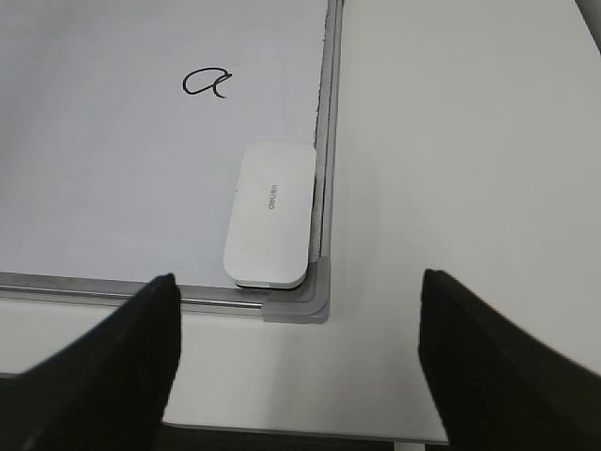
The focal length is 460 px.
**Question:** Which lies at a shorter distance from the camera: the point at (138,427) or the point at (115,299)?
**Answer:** the point at (138,427)

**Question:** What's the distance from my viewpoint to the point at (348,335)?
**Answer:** 12.9 in

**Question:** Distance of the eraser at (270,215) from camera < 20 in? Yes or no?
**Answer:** yes

